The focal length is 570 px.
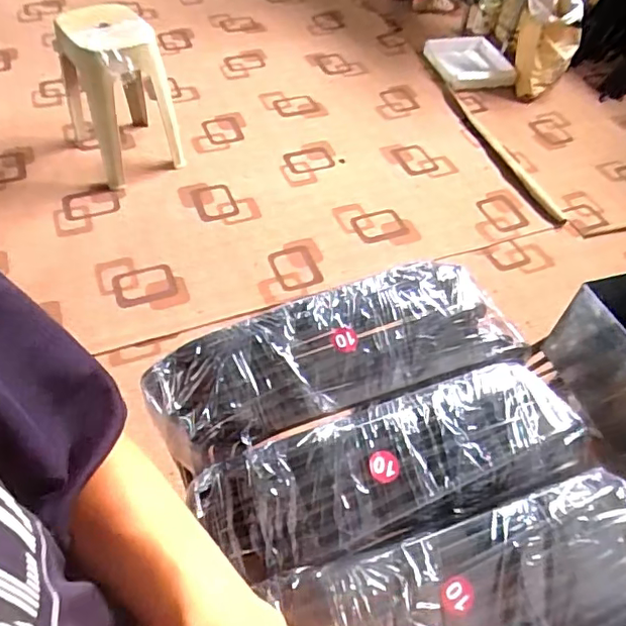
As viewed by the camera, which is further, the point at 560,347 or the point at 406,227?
the point at 406,227

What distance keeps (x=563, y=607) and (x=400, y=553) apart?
0.434 feet

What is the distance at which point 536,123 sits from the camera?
2301 millimetres

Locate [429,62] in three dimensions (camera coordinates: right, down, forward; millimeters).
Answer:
(530, -1141, 2559)

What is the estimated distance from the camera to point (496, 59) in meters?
2.446

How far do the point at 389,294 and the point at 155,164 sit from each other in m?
1.773

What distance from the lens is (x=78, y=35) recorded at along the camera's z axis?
166.4 centimetres

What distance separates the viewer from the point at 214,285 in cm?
177.3

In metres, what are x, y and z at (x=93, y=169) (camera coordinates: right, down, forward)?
(-0.791, -0.518, 2.025)

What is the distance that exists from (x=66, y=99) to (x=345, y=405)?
7.054ft

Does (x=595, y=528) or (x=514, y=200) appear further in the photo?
(x=514, y=200)

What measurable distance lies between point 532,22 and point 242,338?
90.47 inches

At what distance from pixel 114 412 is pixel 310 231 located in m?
1.667

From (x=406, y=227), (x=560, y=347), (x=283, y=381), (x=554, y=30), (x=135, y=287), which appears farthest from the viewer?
(x=554, y=30)

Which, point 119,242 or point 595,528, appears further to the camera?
point 119,242

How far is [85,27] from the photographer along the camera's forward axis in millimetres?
1684

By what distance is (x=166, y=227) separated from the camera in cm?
192.4

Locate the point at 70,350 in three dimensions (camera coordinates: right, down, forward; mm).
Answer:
(-121, 19, 281)

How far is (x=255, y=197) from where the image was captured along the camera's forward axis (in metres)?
2.006

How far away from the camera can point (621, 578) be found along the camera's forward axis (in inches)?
17.56

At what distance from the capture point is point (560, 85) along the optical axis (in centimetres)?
242.6

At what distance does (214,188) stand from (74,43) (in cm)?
61.9

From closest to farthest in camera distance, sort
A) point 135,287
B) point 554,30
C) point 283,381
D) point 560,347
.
point 283,381, point 560,347, point 135,287, point 554,30
